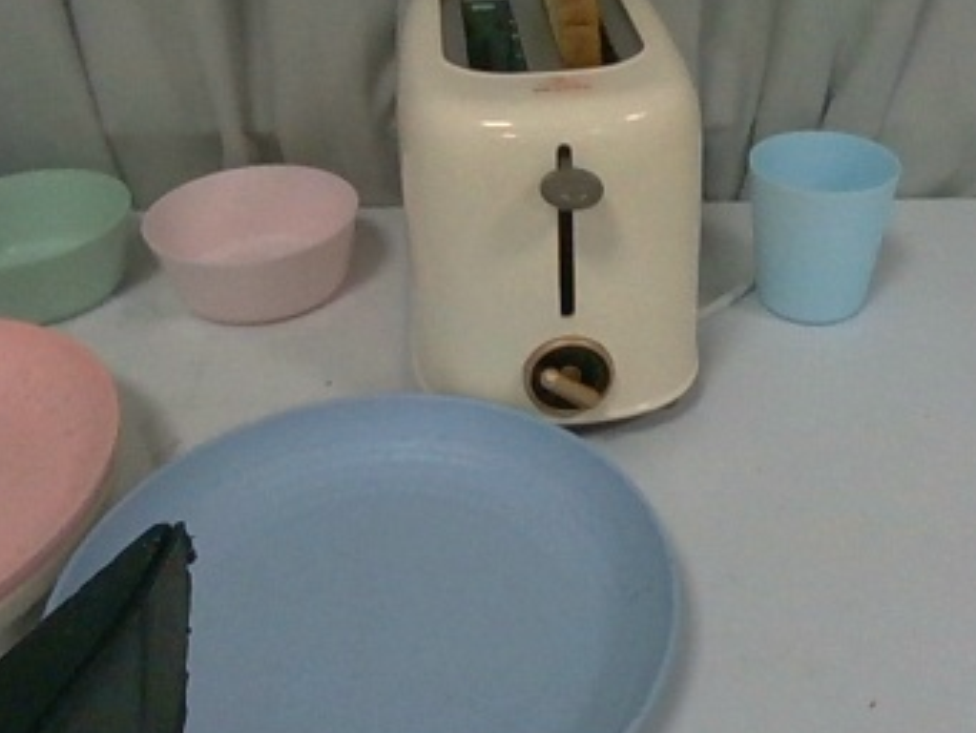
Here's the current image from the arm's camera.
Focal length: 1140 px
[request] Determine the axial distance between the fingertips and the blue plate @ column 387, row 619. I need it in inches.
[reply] 8.9
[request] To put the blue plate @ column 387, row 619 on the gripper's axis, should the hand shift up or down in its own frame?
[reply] down
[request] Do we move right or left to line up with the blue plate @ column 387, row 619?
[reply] left
